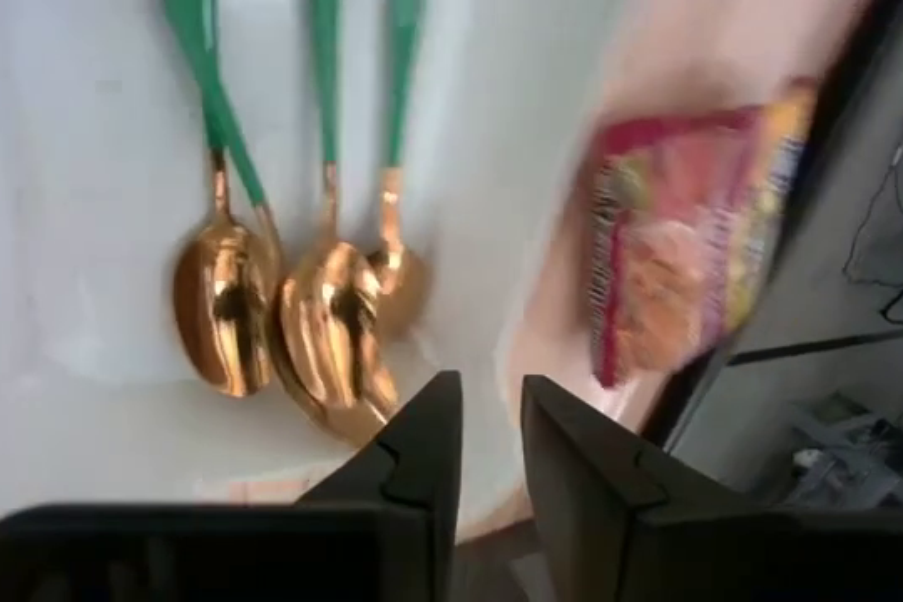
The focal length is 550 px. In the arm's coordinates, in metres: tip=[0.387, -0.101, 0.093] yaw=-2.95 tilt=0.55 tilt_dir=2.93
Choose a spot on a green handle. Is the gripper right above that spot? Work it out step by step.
Green handle: pixel (403, 25)
Spot straight below the gripper: (334, 222)
Offset right in the image ≈ 0.028 m
Offset up in the image ≈ 0.058 m
Image right, in the arm's axes = (cos(yaw), sin(yaw)) = (cos(-2.95), sin(-2.95)) = (-0.982, -0.190)
Image up, in the arm's axes = (-sin(yaw), cos(yaw)) = (0.190, -0.982)
Move = offset right · image right + offset up · image up = 0.028 · (-0.982, -0.190) + 0.058 · (0.190, -0.982) = (-0.016, -0.062) m
Target = tip + move = (0.387, -0.101) + (-0.016, -0.062) = (0.371, -0.163) m
Length of the move = √((-0.016)² + (-0.062)²) = 0.064 m
Lined up (within 0.02 m)? 0.064 ≥ 0.02, so no
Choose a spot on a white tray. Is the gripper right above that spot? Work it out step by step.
White tray: pixel (66, 412)
Spot straight below the gripper: (334, 222)
Offset right in the image ≈ -0.089 m
Offset up in the image ≈ -0.037 m
Image right, in the arm's axes = (cos(yaw), sin(yaw)) = (cos(-2.95), sin(-2.95)) = (-0.982, -0.190)
Image up, in the arm's axes = (-sin(yaw), cos(yaw)) = (0.190, -0.982)
Move = offset right · image right + offset up · image up = -0.089 · (-0.982, -0.190) + (-0.037) · (0.190, -0.982) = (0.080, 0.053) m
Target = tip + move = (0.387, -0.101) + (0.080, 0.053) = (0.467, -0.048) m
Length of the move = √(0.080² + 0.053²) = 0.096 m
Lined up (within 0.02 m)? 0.096 ≥ 0.02, so no
